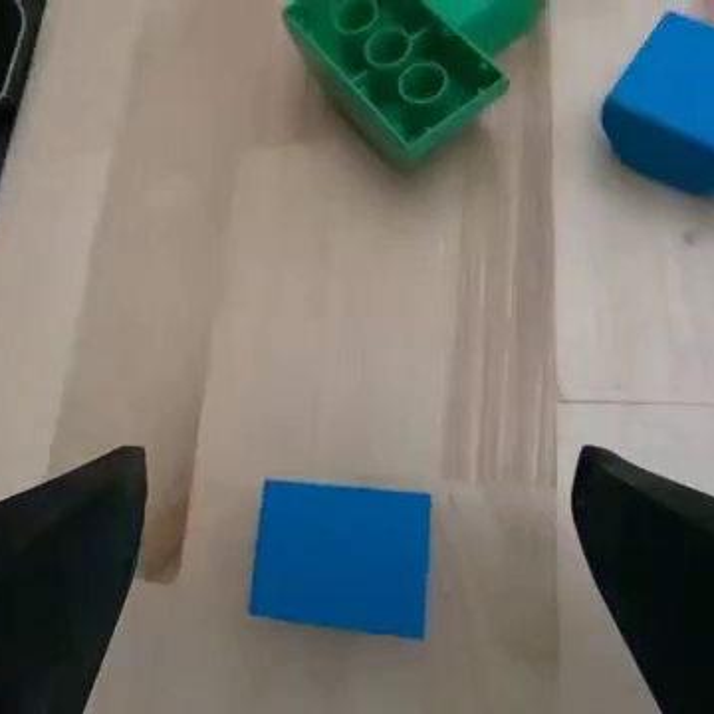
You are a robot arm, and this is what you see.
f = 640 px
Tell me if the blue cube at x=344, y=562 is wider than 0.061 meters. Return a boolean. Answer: False
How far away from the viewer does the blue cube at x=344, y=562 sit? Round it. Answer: 14 centimeters.
